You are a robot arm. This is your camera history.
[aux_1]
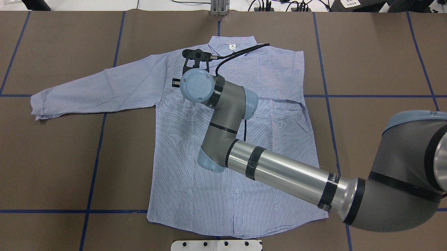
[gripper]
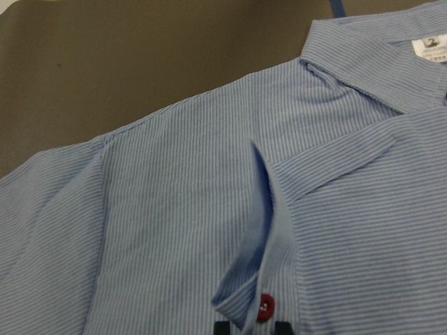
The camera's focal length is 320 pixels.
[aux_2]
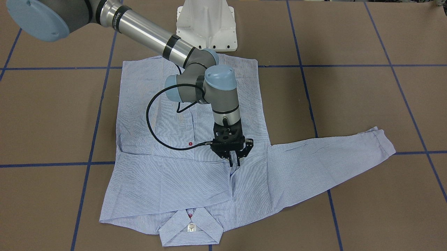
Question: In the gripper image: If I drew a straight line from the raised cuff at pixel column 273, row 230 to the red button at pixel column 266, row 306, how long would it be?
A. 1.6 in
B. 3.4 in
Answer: A

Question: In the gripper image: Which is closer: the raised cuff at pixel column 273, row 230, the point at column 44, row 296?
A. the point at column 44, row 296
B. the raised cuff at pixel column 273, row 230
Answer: B

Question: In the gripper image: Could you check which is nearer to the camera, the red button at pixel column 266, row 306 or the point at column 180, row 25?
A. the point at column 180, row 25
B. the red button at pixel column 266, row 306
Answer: B

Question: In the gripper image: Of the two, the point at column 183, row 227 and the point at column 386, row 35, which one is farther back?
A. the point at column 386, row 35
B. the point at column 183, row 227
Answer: A

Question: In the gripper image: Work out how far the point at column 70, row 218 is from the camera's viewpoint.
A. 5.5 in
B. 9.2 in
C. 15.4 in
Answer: B

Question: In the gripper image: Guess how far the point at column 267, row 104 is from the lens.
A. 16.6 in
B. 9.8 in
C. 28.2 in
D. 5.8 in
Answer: B

